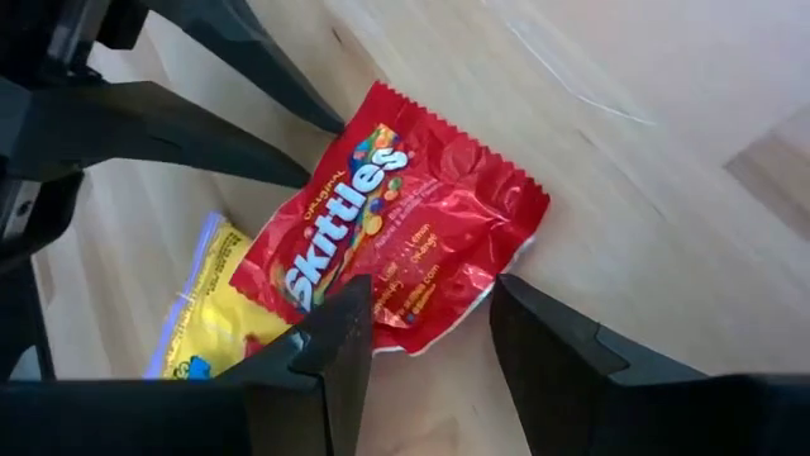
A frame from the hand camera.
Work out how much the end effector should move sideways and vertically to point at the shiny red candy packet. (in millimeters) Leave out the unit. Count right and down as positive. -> -8, -20
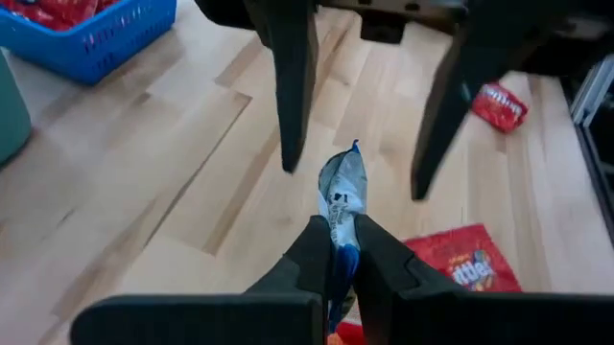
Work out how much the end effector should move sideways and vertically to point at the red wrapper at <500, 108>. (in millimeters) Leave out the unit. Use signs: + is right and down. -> 210, -6
